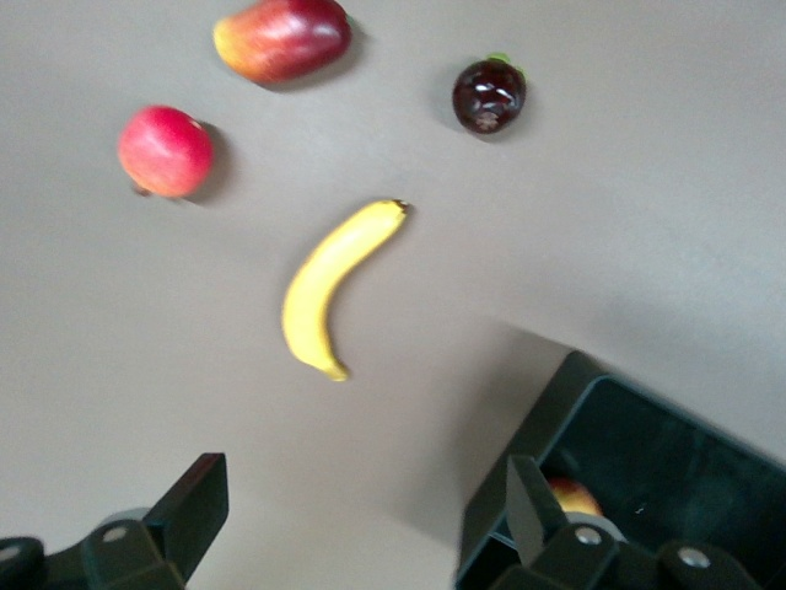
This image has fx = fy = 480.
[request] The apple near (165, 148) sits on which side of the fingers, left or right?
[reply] left
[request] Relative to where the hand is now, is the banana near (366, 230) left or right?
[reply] left
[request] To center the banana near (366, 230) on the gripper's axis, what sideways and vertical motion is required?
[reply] 0.7 inches to the left and 4.0 inches up
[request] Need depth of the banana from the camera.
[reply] 17.0 inches
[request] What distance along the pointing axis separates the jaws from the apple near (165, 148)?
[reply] 10.3 inches
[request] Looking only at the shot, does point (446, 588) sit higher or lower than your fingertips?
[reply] lower
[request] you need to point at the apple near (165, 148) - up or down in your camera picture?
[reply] up
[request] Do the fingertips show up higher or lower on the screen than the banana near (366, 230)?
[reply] lower
